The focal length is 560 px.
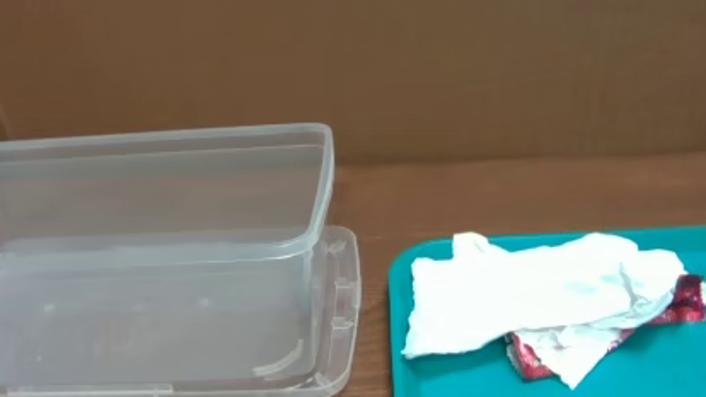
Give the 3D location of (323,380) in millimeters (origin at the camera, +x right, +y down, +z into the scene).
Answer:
(-18, 108, 321)

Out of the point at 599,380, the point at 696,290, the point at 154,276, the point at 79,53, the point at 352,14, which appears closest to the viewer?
the point at 154,276

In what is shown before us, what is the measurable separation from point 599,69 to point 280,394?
0.454 meters

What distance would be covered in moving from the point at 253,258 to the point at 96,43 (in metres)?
0.442

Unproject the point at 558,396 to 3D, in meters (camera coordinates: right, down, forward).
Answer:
(0.114, 0.110, 0.300)

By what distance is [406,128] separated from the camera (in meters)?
0.612

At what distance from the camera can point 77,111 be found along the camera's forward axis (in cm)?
63.8

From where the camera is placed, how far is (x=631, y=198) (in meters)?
0.508

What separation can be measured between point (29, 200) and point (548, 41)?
49.7 cm

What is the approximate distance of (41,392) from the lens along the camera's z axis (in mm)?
323

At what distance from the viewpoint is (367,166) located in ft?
2.028

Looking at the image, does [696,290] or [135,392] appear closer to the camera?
[135,392]

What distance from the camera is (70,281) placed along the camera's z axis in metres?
0.285

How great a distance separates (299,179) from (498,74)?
26.4 centimetres

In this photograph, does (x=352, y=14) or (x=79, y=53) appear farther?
(x=79, y=53)

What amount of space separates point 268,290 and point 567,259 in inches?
7.82

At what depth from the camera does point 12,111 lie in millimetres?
647

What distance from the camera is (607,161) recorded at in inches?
23.04

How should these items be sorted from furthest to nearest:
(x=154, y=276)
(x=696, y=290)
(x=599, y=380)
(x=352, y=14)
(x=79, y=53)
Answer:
(x=79, y=53)
(x=352, y=14)
(x=696, y=290)
(x=599, y=380)
(x=154, y=276)

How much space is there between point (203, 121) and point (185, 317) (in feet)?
1.221

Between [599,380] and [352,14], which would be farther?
[352,14]

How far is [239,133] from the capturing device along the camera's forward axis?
0.418 m

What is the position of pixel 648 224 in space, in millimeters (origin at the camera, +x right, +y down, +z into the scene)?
(249, 22, 466)
